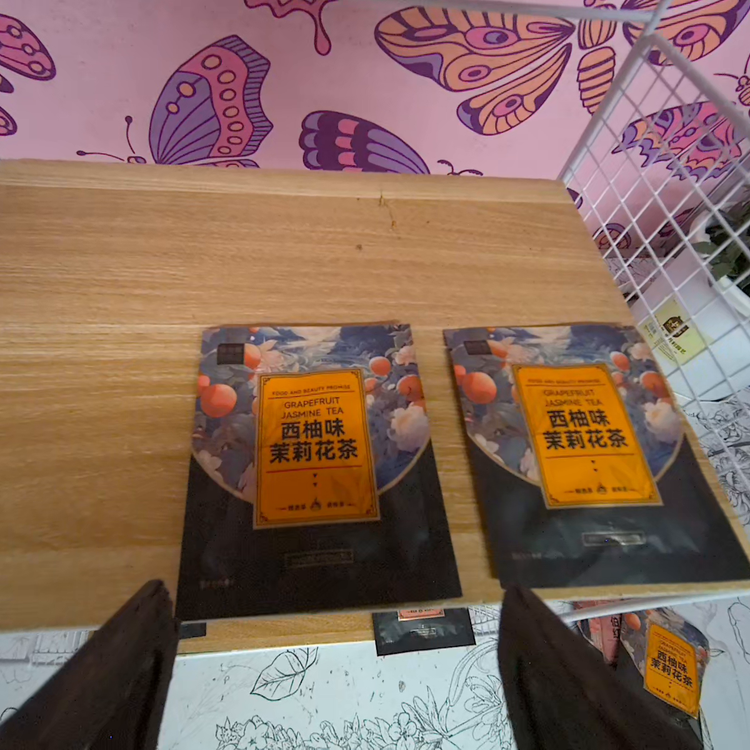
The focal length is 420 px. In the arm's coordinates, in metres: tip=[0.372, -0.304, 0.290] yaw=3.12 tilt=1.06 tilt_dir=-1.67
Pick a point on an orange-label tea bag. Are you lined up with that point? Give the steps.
Orange-label tea bag: at (314, 462)
Going straight down, the gripper lands at: (326, 616)
Offset right in the picture ≈ -0.005 m
Offset up in the picture ≈ 0.042 m
Picture right, in the arm's axes = (cos(yaw), sin(yaw)) = (cos(3.12), sin(3.12)) = (-1.000, 0.022)
Picture up, in the arm's axes = (-sin(yaw), cos(yaw)) = (-0.022, -1.000)
Move = offset right · picture right + offset up · picture up = -0.005 · (-1.000, 0.022) + 0.042 · (-0.022, -1.000) = (0.004, -0.042) m
Goal = tip + move = (0.372, -0.304) + (0.004, -0.042) = (0.376, -0.346) m
Length of the move = √(0.004² + (-0.042)²) = 0.042 m
Lined up (within 0.02 m)? 0.042 ≥ 0.02, so no
